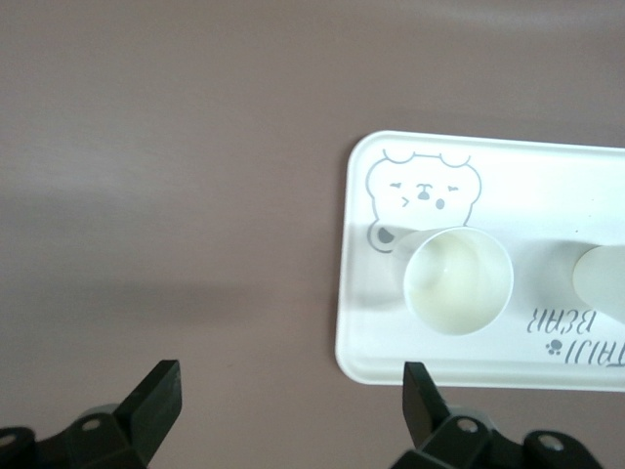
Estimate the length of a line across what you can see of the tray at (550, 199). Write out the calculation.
True size: about 22.4 cm
Edge pixels: (479, 385), (486, 138)
Size in the image = sqrt((486 - 479)^2 + (385 - 138)^2) = 247 px
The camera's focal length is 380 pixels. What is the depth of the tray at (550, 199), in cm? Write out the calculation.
Depth = focal length * true size / size in the image = 380 * 22.4 / 247 = 34.5 cm
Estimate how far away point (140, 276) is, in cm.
32.8
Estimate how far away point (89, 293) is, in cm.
32.7
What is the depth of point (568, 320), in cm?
35.5
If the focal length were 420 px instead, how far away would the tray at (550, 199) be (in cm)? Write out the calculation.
Depth = focal length * true size / size in the image = 420 * 22.4 / 247 = 38.1 cm
